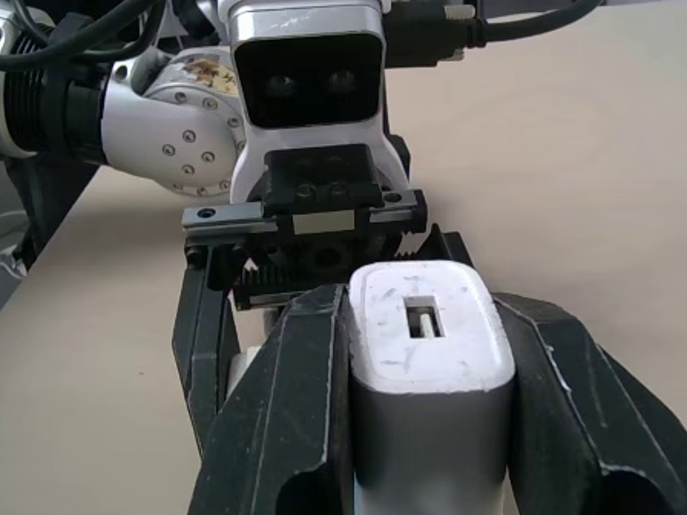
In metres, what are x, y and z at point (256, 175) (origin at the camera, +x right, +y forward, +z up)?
(-0.028, 0.197, 0.027)

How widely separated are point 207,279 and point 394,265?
0.293 ft

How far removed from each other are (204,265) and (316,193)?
0.128 ft

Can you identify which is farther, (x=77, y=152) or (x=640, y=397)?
(x=77, y=152)

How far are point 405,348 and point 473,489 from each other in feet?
0.070

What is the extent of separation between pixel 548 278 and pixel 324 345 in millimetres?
189

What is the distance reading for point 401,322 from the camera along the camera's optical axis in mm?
87

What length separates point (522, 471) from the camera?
0.075 m

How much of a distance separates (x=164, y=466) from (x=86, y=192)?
9.04 inches

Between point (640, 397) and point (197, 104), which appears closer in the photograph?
point (640, 397)

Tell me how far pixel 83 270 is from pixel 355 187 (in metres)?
0.169

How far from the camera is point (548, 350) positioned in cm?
7.1

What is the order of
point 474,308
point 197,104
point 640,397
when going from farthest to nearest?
point 197,104
point 474,308
point 640,397

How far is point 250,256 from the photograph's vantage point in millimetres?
191

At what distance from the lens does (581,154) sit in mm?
341

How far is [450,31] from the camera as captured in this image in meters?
0.183

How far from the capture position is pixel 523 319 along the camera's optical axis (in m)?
0.080

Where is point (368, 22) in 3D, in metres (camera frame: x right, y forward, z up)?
(0.007, 0.161, 0.063)

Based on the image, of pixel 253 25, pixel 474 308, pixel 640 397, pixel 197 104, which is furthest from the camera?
pixel 197 104

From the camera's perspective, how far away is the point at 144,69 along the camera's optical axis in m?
0.272

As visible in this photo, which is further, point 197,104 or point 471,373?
point 197,104

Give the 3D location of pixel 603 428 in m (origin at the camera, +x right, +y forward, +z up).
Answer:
(0.027, 0.061, -0.018)

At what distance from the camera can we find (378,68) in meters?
0.170
